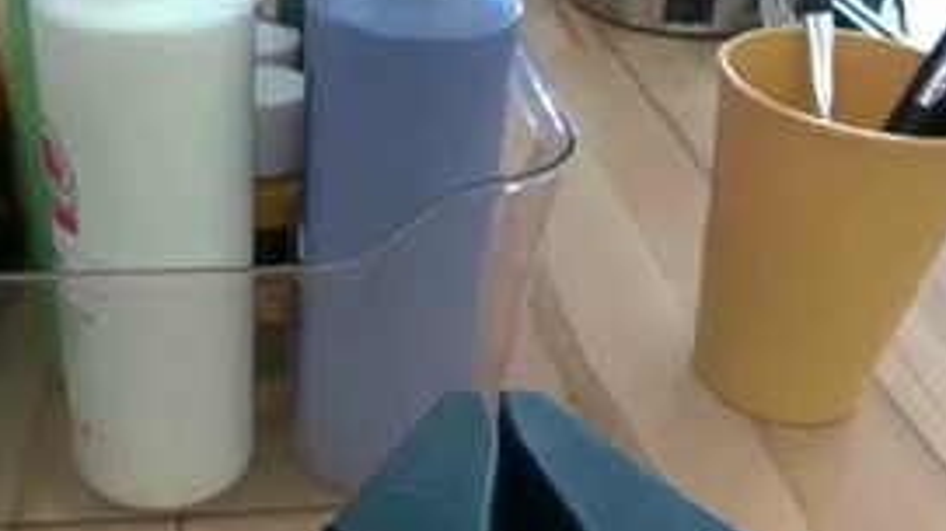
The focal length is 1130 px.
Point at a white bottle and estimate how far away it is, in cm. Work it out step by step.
Position in the image: (141, 15)
Endpoints: (47, 178), (249, 178)
Apparent span = 249 - 47 = 202 px
Actual span ≈ 4.5 cm
Depth = focal length * actual span / apparent span = 1130 * 4.5 / 202 = 25.2 cm
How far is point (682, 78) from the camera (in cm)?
59.5
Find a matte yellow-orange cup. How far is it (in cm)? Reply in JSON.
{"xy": [839, 197], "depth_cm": 30.2}
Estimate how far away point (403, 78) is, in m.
0.244
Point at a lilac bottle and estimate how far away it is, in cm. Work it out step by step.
Position in the image: (410, 19)
Endpoints: (307, 160), (480, 182)
Apparent span = sqrt((480 - 307)^2 + (182 - 160)^2) = 174 px
Actual span ≈ 4.1 cm
Depth = focal length * actual span / apparent span = 1130 * 4.1 / 174 = 26.6 cm
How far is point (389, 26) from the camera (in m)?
0.241
